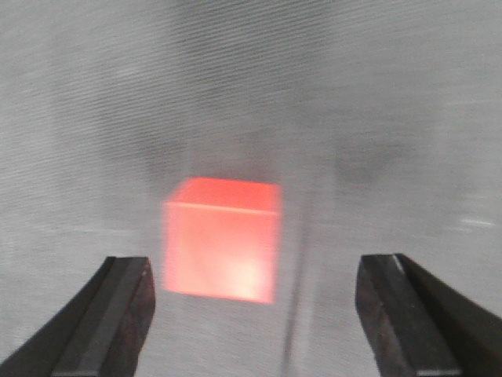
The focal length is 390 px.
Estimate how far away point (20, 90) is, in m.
0.159
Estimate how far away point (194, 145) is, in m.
0.159
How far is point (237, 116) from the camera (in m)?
0.155
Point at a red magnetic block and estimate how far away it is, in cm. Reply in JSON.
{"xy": [222, 224], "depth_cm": 13.0}
